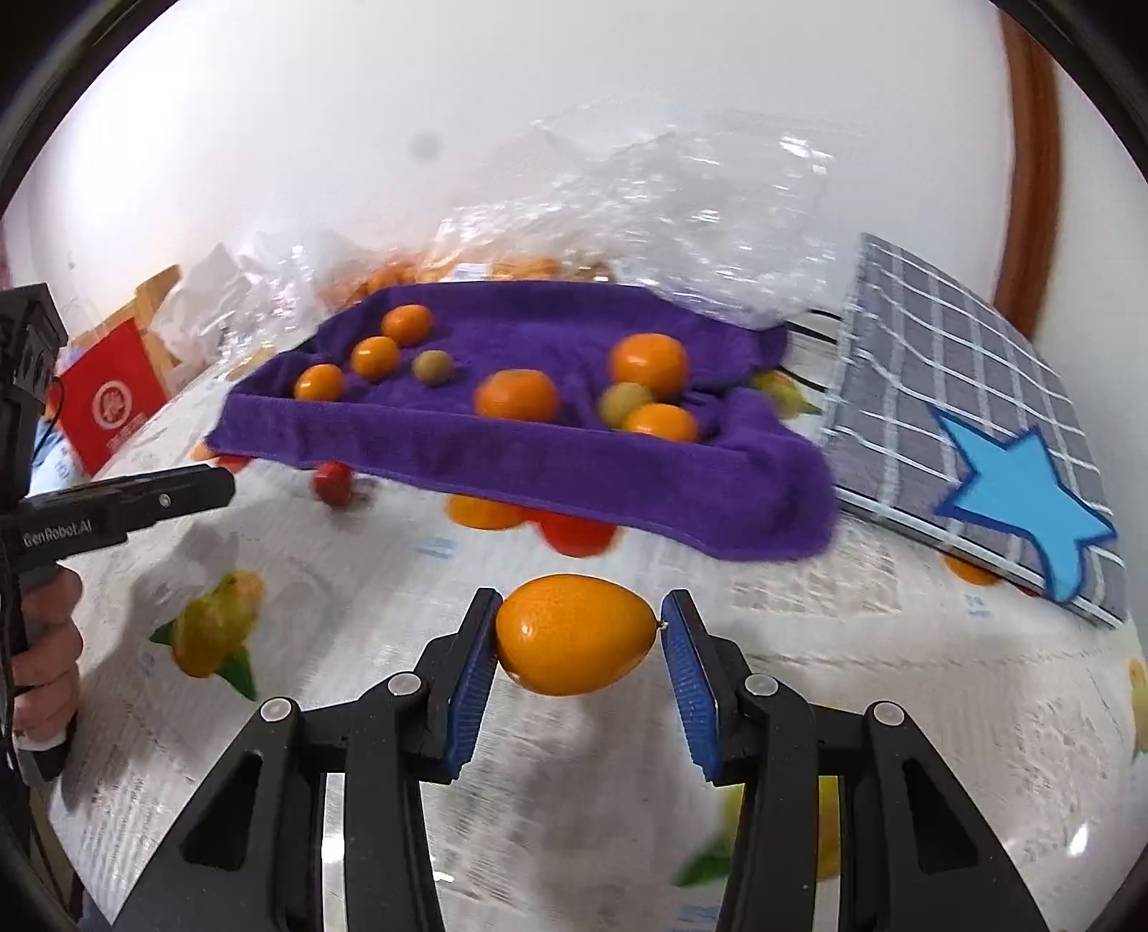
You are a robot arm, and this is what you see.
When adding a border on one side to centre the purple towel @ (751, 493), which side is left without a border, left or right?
left
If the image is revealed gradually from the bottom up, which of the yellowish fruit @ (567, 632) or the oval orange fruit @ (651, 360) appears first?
the yellowish fruit
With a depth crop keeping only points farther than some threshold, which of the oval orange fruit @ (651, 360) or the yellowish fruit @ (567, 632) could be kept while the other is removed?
the oval orange fruit
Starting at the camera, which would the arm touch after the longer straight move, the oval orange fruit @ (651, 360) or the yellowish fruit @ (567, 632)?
the oval orange fruit
